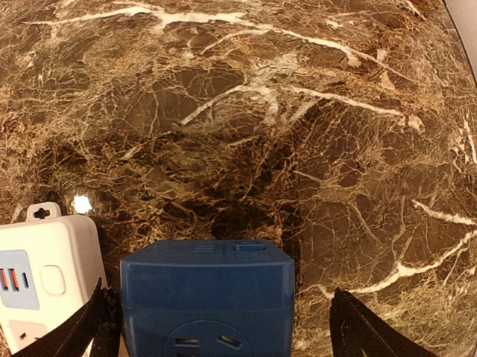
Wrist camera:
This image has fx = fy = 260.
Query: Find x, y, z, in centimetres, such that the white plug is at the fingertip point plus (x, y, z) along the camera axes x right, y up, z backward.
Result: (-8.8, 0.9, -0.5)
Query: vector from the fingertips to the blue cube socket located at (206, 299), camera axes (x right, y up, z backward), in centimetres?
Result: (-0.8, 1.4, 2.0)
